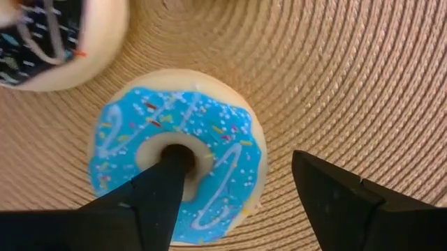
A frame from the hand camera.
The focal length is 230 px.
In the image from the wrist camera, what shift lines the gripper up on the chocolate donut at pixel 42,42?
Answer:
78 millimetres to the left; 55 millimetres up
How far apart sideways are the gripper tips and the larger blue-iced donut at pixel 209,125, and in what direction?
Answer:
16 millimetres to the left
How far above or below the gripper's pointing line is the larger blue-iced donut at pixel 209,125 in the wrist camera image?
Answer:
24 millimetres up
